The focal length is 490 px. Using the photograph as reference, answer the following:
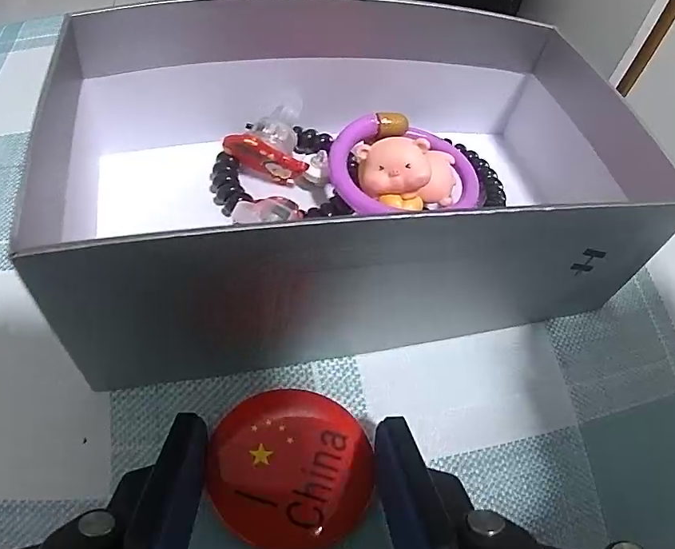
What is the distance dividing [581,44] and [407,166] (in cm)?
35.9

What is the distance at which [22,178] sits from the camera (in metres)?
0.081

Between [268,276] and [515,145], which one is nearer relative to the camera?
[268,276]

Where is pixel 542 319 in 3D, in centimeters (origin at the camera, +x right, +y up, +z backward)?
(7.2, -1.4, -16.1)

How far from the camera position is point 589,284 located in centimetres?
14.6

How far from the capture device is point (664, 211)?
119 millimetres

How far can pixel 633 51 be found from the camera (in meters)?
0.333

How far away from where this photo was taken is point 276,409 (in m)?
0.115

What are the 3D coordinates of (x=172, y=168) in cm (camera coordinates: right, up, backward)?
(-5.8, 3.9, -16.8)

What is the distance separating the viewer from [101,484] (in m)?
0.107

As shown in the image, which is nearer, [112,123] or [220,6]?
[220,6]

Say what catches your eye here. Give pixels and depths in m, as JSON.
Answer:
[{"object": "red badge", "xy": [291, 474], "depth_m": 0.107}]

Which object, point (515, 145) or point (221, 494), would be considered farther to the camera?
point (515, 145)

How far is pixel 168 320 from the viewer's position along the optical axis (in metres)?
0.100

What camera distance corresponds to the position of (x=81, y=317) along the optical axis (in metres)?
0.090

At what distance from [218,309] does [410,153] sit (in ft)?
0.273

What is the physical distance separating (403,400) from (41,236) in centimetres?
10.3
